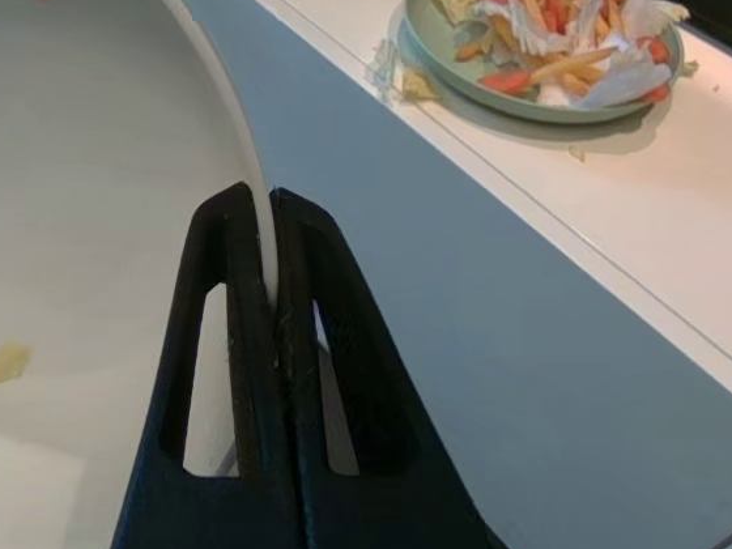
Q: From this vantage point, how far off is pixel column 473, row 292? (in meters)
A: 0.627 m
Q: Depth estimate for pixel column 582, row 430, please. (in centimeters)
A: 60.5 cm
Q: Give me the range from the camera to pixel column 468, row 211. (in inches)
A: 23.2 in
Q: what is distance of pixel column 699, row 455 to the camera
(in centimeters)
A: 54.0 cm
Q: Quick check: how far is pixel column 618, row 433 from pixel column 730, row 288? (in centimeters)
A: 11.2 cm
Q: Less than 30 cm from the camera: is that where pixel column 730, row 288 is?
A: Nope
